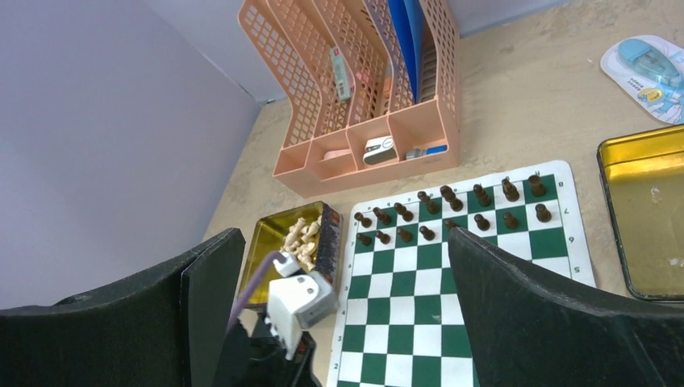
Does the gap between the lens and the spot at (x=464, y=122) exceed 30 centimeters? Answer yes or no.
Yes
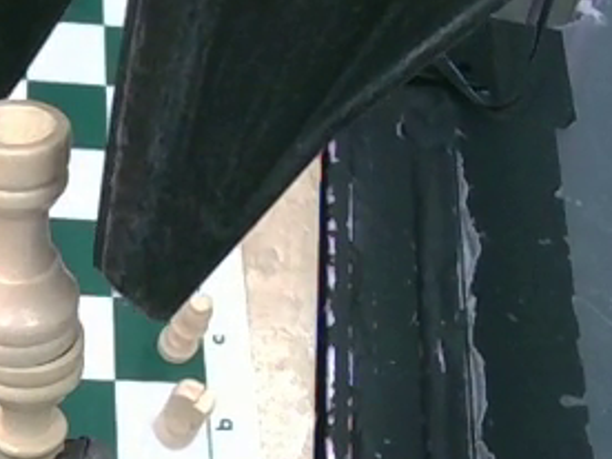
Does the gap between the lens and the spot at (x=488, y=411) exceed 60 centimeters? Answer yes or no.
No
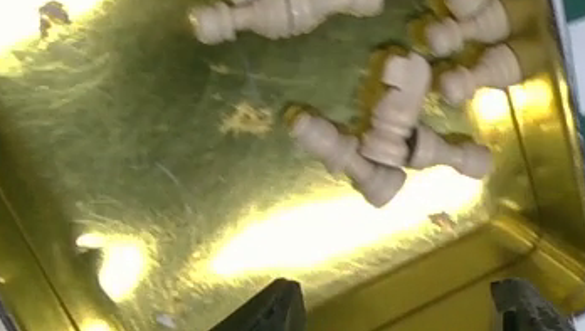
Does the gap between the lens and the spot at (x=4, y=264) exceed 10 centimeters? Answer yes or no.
Yes
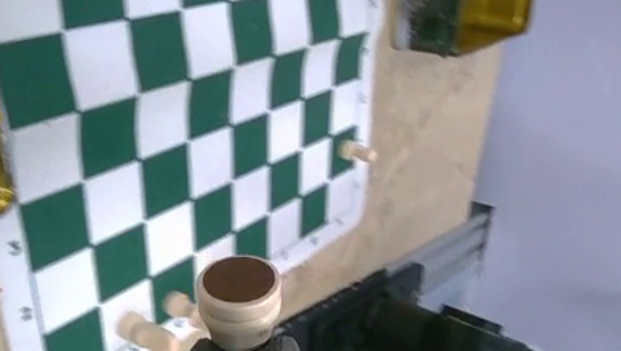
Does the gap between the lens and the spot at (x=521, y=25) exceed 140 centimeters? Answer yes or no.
No
